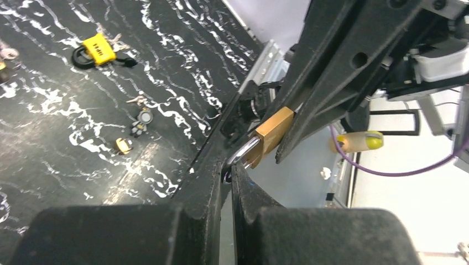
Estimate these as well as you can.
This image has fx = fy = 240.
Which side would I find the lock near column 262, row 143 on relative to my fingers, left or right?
right

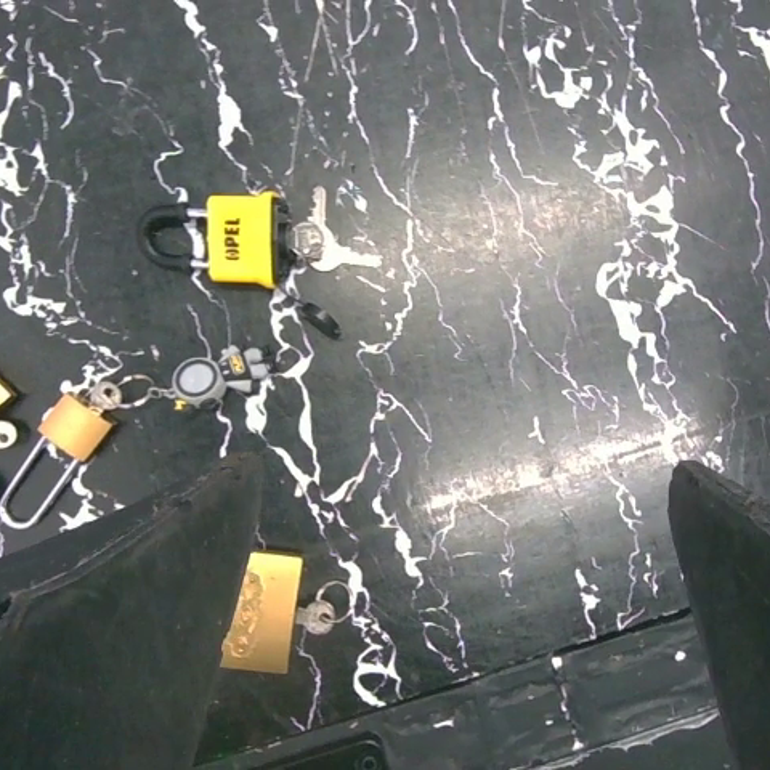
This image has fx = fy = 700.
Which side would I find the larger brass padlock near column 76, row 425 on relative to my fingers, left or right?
left

